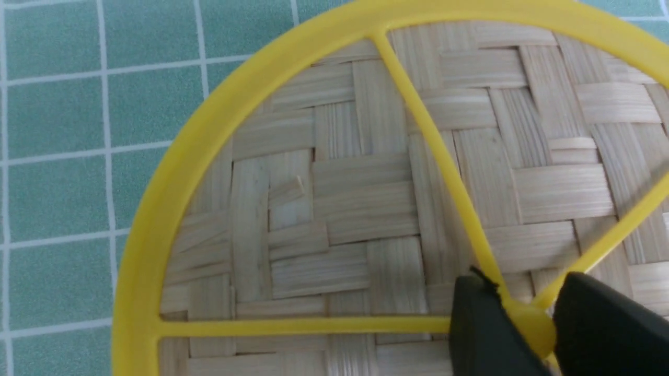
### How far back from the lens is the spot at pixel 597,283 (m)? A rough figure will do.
Maybe 0.11 m.

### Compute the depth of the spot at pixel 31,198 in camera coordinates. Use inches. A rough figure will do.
Maybe 8 in.

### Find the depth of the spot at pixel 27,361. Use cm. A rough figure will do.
20 cm.

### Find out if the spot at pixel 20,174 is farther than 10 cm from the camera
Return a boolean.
true

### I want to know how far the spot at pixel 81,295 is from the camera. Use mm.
It's 203 mm away.

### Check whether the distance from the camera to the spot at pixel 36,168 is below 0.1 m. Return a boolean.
false

